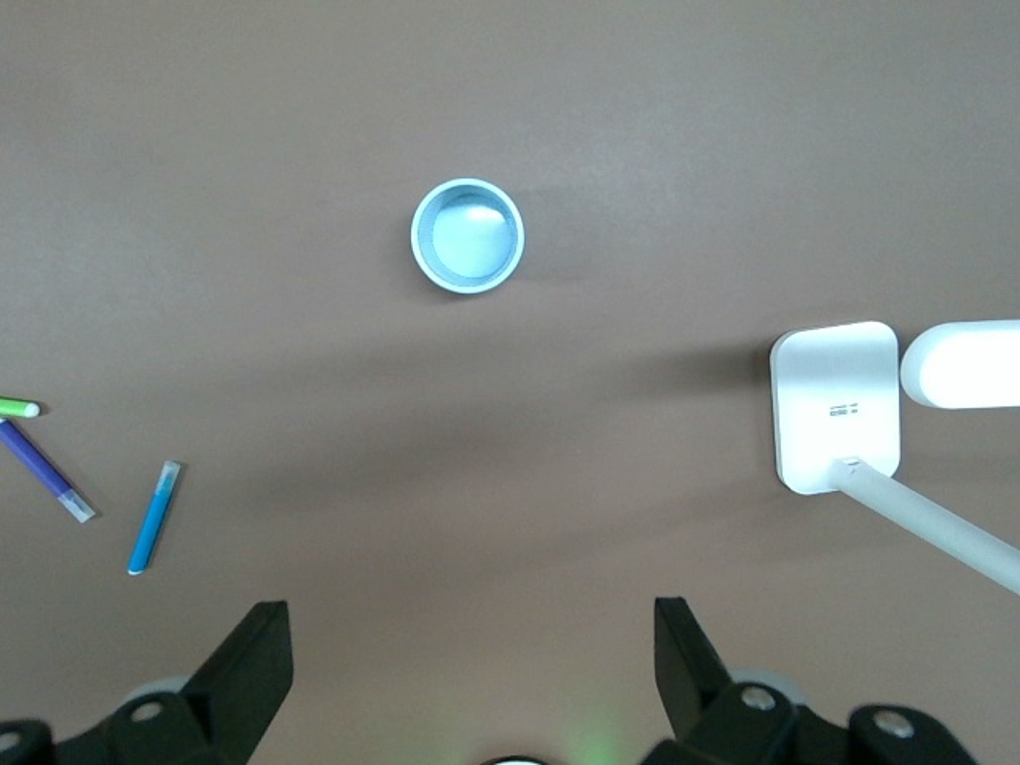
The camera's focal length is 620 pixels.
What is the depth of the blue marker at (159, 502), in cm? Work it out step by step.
Real size ≈ 12.9 cm
Edge pixels: (134, 574), (174, 462)
Size in the image = √((174 − 134)² + (574 − 462)²) = 119 px
Depth = focal length × real size / size in the image = 620 × 12.9 / 119 = 67.2 cm
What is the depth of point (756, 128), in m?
0.565
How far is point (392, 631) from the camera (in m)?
0.673
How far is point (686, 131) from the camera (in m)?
0.566
